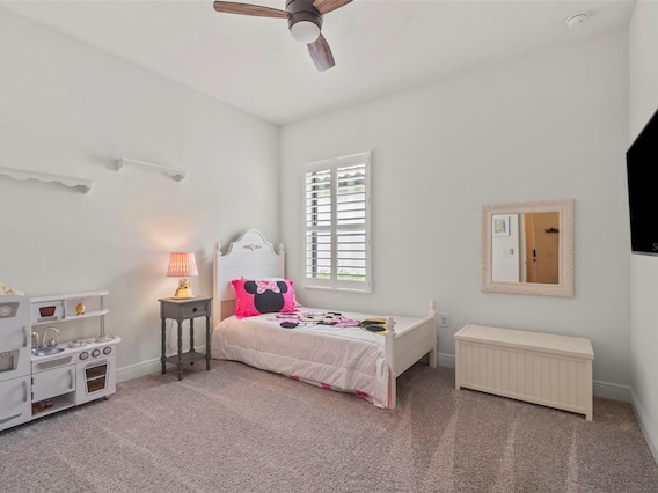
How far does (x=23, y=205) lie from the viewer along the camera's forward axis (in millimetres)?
2628

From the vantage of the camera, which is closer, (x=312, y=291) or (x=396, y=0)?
(x=396, y=0)

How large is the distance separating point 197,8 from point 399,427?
315cm

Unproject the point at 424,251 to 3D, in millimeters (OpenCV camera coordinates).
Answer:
(968, 53, 3723)

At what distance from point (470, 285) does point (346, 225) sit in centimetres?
149

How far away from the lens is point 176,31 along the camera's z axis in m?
2.79

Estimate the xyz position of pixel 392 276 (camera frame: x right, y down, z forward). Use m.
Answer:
(0.68, 0.32, 3.93)

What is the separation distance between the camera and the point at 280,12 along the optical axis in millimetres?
2117

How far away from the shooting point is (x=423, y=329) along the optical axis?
10.9ft

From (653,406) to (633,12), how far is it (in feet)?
8.66

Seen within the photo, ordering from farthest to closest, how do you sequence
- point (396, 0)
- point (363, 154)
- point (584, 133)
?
point (363, 154), point (584, 133), point (396, 0)

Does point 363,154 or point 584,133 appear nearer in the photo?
point 584,133

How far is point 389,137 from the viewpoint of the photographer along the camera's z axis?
3.93m

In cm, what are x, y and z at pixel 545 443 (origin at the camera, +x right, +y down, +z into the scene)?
(129, 118, 220)

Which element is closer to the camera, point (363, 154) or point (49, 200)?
point (49, 200)

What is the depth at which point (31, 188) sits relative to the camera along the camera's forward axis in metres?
2.67

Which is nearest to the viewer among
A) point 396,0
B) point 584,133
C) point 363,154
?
point 396,0

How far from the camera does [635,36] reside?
2.60 meters

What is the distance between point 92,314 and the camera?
9.24 feet

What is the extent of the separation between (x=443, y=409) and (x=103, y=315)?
2.80 metres

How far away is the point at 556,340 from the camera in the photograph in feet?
9.25

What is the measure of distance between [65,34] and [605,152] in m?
4.32

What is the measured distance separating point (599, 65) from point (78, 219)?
4.31 metres
